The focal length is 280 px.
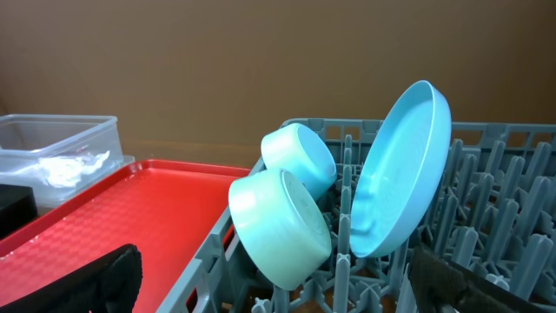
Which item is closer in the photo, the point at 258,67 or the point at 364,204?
the point at 364,204

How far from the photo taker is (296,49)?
1.839 ft

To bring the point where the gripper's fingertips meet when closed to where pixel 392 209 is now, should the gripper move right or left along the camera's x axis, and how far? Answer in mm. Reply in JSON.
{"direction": "right", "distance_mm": 128}

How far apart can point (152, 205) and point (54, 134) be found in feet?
1.212

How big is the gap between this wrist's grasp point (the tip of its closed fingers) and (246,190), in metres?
0.156

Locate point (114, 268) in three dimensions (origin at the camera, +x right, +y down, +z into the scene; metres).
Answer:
(-0.045, 0.032, 0.079)

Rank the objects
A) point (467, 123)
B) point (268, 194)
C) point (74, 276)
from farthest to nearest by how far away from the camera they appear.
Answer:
point (467, 123)
point (268, 194)
point (74, 276)

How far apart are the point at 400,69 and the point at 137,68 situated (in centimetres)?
58.0

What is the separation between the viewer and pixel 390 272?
290 millimetres

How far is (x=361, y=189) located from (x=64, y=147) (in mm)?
476

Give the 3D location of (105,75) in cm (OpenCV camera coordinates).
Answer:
(-42.2, -20.0, 69.4)

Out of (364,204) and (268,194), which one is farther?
(364,204)

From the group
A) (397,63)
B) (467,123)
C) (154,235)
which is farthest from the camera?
(397,63)

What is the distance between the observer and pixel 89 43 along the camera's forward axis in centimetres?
66.9

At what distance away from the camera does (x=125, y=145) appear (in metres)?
0.718

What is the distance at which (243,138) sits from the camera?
67.2cm

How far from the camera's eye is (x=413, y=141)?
0.310 m

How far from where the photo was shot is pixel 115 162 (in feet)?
1.935

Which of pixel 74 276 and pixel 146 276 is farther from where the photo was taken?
pixel 146 276

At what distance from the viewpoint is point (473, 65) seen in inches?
19.53

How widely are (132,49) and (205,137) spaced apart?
0.859ft

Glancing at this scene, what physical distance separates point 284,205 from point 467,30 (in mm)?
479

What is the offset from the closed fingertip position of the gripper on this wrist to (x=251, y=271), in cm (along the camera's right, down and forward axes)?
(-2.6, 9.5, 21.9)

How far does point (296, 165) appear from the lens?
1.145 feet

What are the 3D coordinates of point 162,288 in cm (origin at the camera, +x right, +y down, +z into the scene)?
(-12.6, 14.8, 31.2)

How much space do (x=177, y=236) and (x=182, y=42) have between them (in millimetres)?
430

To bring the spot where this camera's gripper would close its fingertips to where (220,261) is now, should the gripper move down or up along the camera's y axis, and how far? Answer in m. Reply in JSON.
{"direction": "down", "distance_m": 0.059}
